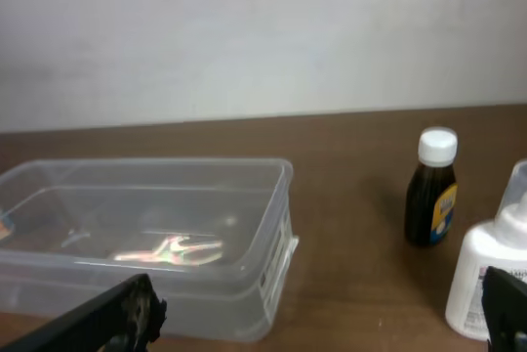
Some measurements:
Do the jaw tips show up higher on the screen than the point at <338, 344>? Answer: yes
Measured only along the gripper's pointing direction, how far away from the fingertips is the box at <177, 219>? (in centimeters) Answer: 23.1
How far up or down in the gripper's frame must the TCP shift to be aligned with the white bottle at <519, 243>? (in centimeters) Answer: 3.9 down
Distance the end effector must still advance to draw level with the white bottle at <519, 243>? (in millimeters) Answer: 76
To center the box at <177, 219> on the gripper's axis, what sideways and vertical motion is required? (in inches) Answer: 5.8 left, 4.8 down
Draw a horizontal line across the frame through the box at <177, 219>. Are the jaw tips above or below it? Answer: below
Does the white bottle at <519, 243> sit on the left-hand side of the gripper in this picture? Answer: no
